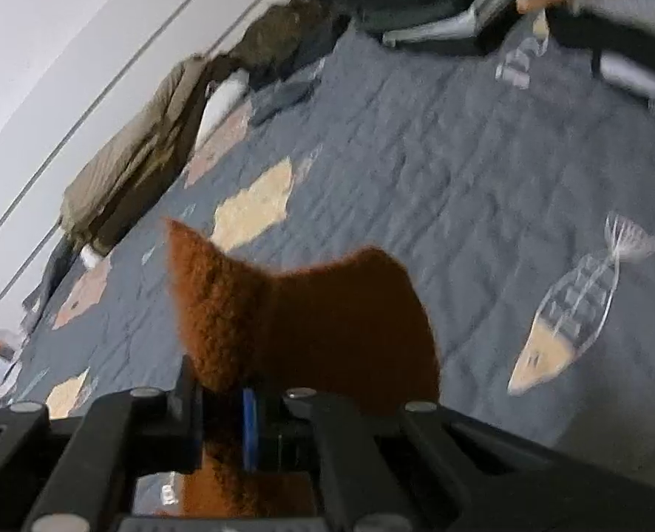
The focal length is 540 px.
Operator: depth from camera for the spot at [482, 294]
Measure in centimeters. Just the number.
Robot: 40.9
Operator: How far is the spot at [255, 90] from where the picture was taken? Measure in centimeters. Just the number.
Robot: 137.2
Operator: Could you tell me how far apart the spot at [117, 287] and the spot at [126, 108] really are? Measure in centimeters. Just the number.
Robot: 70.9
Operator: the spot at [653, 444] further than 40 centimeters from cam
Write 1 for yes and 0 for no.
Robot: 0
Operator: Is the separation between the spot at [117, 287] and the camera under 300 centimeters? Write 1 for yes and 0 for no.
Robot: 1
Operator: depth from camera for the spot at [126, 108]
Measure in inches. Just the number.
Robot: 62.8
